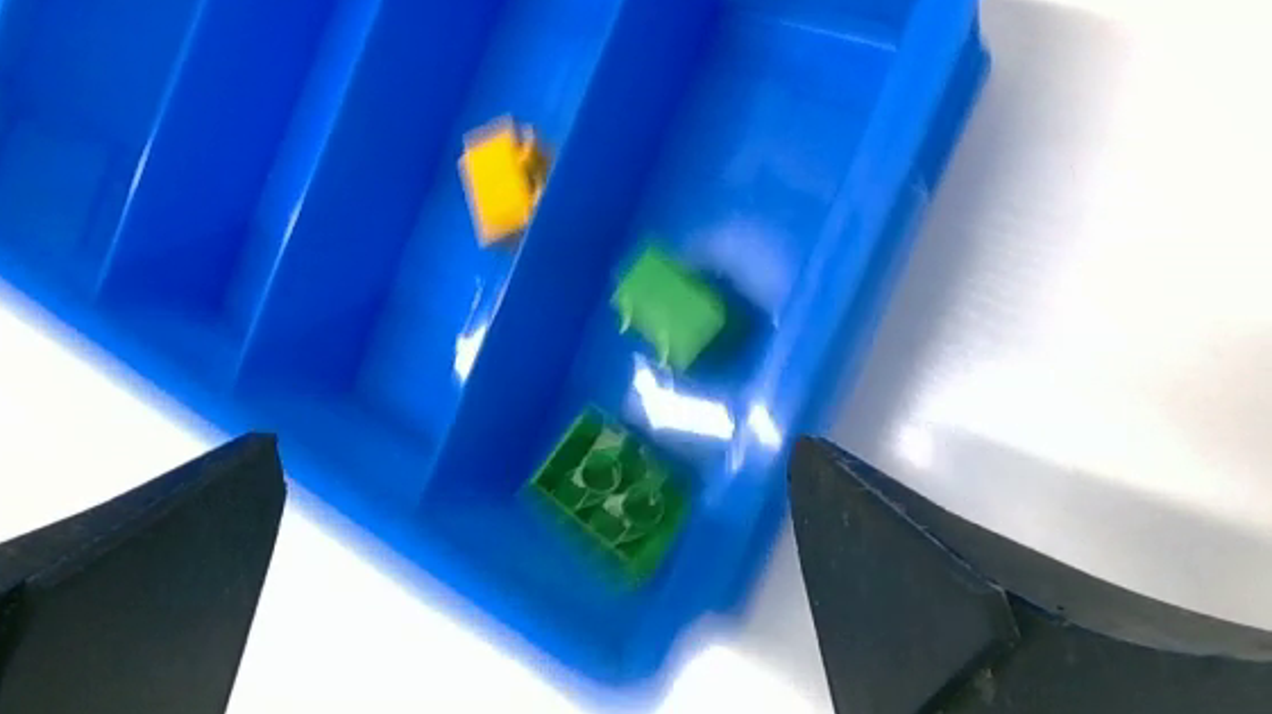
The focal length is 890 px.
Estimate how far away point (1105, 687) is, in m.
0.062
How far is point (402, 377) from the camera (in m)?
0.324
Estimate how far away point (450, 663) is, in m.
0.310
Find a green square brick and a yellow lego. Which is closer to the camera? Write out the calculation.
Green square brick: at (679, 316), depth ≈ 24.6 cm
Yellow lego: at (504, 164), depth ≈ 27.7 cm
Comparison: 24.6 < 27.7
Closer: green square brick
